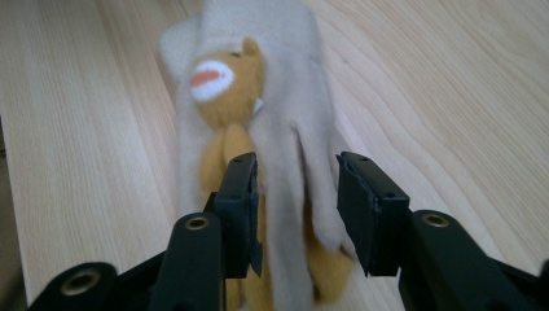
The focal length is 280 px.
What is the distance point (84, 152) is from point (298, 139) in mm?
139

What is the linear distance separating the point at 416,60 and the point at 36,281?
275 mm

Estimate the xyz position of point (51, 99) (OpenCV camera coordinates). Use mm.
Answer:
(-155, -39, 194)

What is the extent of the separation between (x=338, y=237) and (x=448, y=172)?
93 millimetres

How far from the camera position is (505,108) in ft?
0.624

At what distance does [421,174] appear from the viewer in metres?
0.173

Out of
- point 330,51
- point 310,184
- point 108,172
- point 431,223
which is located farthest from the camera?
point 330,51

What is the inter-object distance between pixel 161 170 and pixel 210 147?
59 millimetres

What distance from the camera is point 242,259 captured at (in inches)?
2.87

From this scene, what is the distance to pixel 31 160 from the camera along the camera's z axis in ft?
0.584

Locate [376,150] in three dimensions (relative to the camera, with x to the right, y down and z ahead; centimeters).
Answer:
(6.5, -0.3, 17.9)

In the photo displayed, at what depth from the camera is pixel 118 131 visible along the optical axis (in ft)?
0.605

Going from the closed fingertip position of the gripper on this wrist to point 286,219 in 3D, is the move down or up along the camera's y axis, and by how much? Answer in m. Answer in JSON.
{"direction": "down", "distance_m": 0.023}

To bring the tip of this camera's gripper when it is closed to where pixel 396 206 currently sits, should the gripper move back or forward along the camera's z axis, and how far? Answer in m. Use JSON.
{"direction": "back", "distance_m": 0.042}

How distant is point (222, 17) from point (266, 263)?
5.42 inches

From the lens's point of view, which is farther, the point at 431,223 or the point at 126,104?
the point at 126,104

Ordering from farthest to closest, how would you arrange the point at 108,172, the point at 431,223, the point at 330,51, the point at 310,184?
1. the point at 330,51
2. the point at 108,172
3. the point at 310,184
4. the point at 431,223

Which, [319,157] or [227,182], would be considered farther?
[319,157]

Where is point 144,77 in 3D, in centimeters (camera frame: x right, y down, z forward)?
(-9.2, -5.6, 20.0)

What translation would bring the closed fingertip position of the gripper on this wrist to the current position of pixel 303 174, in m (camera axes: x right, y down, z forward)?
(0.006, 0.003, 0.025)

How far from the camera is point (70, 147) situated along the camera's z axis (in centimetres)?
18.1

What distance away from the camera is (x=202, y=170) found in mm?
130

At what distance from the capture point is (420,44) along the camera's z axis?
209mm

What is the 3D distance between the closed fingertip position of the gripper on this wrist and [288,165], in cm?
2.8

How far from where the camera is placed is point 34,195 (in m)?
0.170

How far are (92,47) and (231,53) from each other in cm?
13.4

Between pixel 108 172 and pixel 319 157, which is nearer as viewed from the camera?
pixel 319 157
